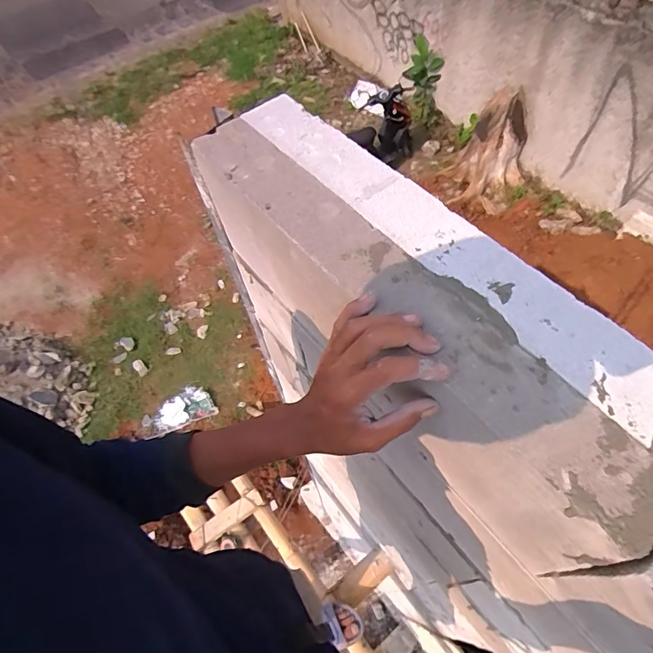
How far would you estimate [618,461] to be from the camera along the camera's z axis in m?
0.318

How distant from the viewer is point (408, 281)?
419mm

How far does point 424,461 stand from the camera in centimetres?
53.2

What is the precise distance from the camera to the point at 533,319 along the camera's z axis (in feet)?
1.259

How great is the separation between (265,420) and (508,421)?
22.6 centimetres

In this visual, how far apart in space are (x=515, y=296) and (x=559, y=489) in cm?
16.6

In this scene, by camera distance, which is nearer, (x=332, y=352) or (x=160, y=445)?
(x=332, y=352)

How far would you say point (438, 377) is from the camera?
1.157 ft

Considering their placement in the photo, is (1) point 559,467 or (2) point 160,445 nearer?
(1) point 559,467

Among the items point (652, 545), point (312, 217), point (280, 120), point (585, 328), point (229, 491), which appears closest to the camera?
point (652, 545)

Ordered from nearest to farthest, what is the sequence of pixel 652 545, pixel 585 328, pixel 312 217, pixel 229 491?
pixel 652 545 → pixel 585 328 → pixel 312 217 → pixel 229 491

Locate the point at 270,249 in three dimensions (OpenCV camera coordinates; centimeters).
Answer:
(-7.0, -9.5, 55.4)

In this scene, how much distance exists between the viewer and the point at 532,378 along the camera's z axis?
1.166 feet

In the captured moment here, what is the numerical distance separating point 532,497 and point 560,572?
11.2 cm

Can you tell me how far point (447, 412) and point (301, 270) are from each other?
22.0 centimetres

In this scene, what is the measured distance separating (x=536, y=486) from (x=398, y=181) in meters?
0.330

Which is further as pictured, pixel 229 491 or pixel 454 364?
pixel 229 491

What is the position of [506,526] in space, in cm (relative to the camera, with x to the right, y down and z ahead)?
(17.7, 19.5, 43.5)

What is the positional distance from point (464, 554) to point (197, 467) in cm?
41.8

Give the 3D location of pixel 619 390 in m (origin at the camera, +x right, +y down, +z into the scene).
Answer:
(0.228, 0.050, 0.346)

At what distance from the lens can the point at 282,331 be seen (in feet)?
2.661

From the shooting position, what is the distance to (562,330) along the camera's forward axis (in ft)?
1.236

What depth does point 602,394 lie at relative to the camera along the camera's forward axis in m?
0.346
